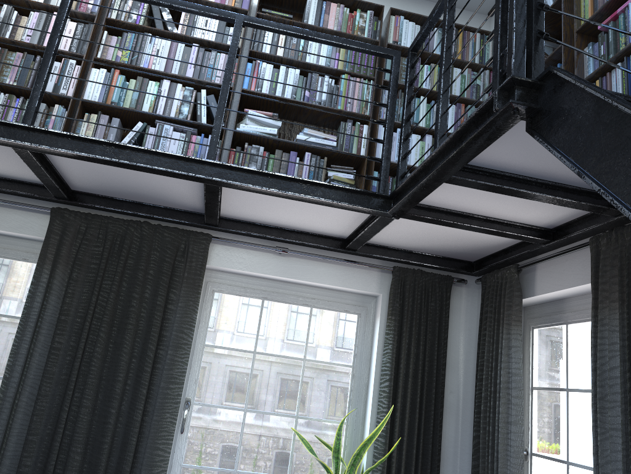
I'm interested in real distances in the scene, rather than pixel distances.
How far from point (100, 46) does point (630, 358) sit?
3230mm

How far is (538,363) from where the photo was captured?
10.1 ft

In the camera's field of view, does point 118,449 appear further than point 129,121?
No

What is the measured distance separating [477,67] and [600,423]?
8.24ft

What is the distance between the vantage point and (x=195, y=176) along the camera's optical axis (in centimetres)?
252

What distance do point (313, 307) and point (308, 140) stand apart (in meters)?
1.07

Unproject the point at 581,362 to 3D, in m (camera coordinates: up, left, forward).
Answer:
(-0.74, -1.33, 2.73)

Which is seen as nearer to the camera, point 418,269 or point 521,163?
point 521,163

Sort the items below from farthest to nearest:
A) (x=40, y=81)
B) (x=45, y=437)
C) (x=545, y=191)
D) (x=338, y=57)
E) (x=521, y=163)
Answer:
(x=338, y=57) → (x=45, y=437) → (x=40, y=81) → (x=545, y=191) → (x=521, y=163)

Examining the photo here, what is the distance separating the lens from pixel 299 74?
370 centimetres

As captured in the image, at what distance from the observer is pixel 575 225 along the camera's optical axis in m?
2.65

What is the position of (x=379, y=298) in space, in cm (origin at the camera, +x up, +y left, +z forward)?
(-54, -42, 357)

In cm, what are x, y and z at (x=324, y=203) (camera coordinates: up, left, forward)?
(6, -4, 264)

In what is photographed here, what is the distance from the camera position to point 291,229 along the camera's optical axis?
3.44 m

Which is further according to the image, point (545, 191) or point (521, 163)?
point (545, 191)

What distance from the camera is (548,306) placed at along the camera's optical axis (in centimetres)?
306

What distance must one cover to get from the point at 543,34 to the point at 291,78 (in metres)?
2.10

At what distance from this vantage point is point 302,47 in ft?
11.8

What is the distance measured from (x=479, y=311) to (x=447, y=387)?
0.54m

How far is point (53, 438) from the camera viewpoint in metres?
2.86

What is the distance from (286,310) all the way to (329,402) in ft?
2.06

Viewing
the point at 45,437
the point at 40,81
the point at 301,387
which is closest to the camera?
the point at 40,81

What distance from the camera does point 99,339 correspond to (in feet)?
9.90
